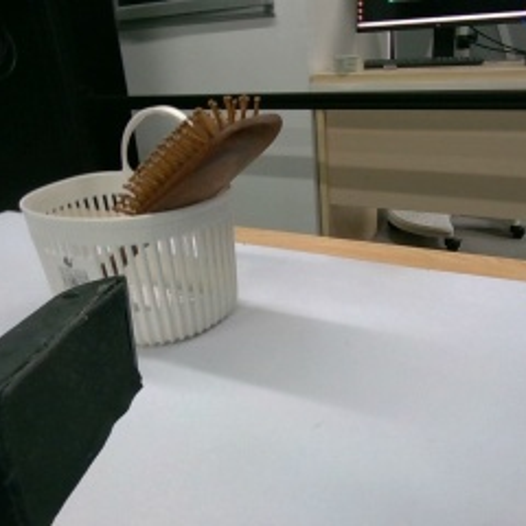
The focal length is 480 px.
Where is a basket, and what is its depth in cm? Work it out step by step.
Location: (169, 248)
Endpoints: (52, 284), (231, 221)
Apparent size = sqrt((231 - 52)^2 + (284 - 221)^2) = 190 px
True size: about 13.5 cm
Depth = focal length * true size / apparent size = 480 * 13.5 / 190 = 34.1 cm
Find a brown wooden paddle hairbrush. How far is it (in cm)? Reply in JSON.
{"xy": [220, 139], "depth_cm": 26.9}
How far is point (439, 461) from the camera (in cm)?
23.5
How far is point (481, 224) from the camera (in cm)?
220.2
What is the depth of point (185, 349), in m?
0.338
